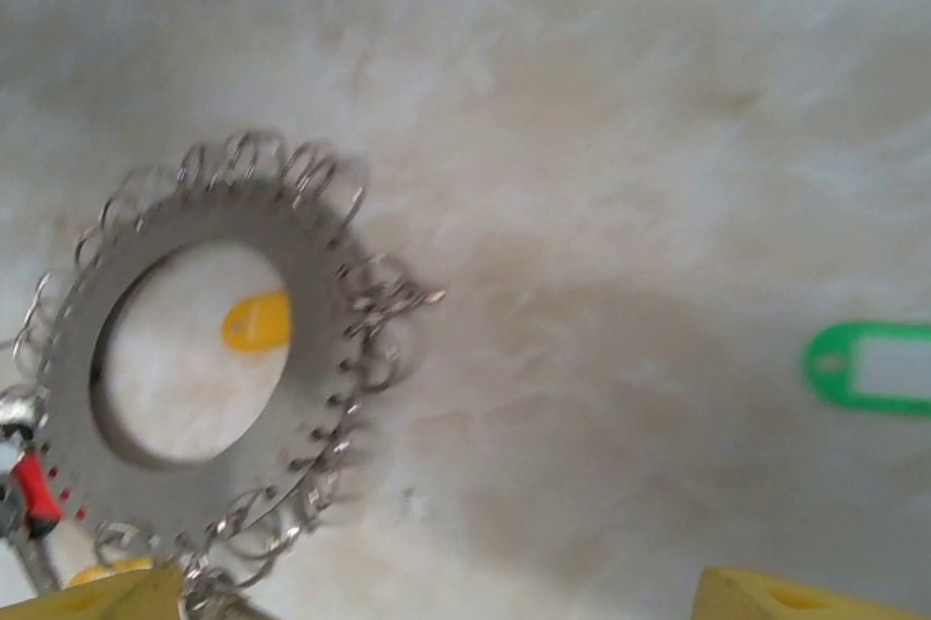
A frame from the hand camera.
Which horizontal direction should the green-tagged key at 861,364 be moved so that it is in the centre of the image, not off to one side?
left

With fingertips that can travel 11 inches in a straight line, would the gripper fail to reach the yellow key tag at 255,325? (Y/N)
N

